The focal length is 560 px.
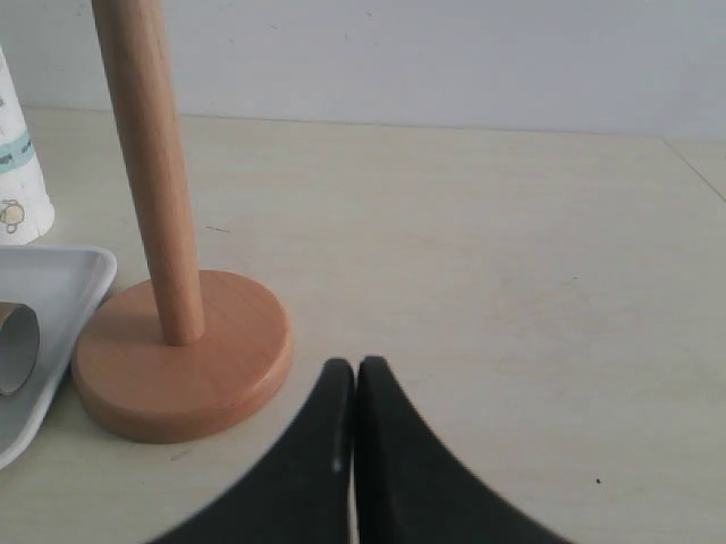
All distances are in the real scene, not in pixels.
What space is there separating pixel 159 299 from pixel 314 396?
0.246 meters

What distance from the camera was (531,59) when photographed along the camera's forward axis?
0.612m

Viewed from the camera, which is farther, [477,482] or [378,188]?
[378,188]

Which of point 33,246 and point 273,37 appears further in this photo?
point 273,37

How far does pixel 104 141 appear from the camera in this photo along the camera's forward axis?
60.7 cm

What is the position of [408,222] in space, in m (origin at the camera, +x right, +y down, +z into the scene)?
(0.042, -0.023, 0.495)

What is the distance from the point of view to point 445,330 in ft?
1.259

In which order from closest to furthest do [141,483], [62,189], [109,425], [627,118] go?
[141,483] < [109,425] < [62,189] < [627,118]

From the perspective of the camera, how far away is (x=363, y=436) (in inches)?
3.70

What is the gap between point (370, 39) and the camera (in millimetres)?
609

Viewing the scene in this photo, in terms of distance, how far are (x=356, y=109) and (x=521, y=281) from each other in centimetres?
32.2

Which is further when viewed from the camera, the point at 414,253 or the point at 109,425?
the point at 414,253

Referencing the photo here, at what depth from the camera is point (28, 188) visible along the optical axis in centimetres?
45.6

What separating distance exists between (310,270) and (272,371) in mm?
120

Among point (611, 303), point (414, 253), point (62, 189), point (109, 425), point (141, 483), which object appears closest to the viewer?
point (141, 483)

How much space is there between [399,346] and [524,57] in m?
0.394

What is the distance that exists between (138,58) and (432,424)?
240 mm

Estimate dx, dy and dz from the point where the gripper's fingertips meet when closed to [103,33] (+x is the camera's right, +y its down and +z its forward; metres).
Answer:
(-0.106, -0.121, 0.113)

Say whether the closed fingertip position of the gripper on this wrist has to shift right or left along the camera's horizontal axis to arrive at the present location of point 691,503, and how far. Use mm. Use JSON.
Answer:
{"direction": "right", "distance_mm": 168}

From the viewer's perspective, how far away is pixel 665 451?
311 millimetres

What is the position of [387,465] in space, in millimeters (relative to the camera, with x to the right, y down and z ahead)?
(4, 29, 76)

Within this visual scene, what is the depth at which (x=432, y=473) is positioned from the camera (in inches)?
2.95

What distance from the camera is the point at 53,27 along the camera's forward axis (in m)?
0.611

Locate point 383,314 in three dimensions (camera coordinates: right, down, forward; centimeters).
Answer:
(1.6, 4.6, 39.5)

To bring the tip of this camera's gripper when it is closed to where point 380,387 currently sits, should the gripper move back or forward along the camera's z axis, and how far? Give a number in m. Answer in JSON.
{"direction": "back", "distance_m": 0.019}

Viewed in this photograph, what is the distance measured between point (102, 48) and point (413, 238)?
0.292 metres

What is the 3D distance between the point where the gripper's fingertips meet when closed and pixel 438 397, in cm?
22.8
